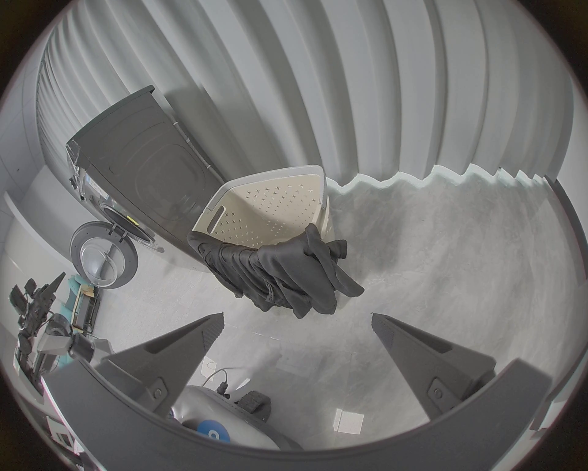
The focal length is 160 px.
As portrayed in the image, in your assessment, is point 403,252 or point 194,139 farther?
point 194,139

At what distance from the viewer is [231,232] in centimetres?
56.3

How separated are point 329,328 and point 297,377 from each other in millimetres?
201

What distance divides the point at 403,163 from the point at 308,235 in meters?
0.732

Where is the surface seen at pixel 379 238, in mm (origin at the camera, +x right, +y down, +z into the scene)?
(343, 12, 594)

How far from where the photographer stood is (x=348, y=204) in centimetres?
75.0

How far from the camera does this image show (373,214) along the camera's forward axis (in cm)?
66.9

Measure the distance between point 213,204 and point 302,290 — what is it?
403mm

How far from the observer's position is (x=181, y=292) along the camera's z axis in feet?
2.714

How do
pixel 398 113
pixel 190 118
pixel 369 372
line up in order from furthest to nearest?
pixel 190 118 > pixel 398 113 > pixel 369 372

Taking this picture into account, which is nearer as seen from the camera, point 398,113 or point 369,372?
point 369,372

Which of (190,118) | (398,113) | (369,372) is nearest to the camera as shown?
(369,372)

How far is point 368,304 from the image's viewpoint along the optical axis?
18.59 inches

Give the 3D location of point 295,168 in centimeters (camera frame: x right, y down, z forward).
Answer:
(0.2, -18.2, 41.6)

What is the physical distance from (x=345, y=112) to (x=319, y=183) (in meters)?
0.398

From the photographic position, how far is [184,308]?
743mm

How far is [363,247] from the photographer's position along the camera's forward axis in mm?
597

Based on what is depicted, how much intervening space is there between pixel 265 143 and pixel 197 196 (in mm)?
412

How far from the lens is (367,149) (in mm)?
635

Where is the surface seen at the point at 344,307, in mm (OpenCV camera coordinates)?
(168, 244, 499)

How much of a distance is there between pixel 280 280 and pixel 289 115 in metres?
0.626

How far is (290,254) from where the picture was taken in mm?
262
